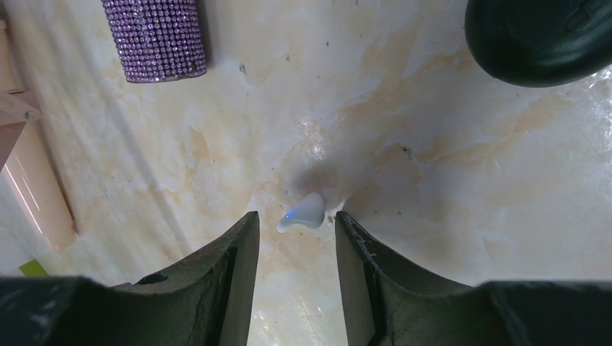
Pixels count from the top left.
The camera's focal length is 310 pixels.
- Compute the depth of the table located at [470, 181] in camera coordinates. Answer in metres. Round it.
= 0.12
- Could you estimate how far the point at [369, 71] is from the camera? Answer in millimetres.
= 120
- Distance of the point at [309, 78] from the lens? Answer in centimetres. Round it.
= 13
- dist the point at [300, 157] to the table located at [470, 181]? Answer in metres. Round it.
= 0.07
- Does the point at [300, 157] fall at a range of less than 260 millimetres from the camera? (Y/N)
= Y
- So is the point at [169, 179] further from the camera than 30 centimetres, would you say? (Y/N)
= N
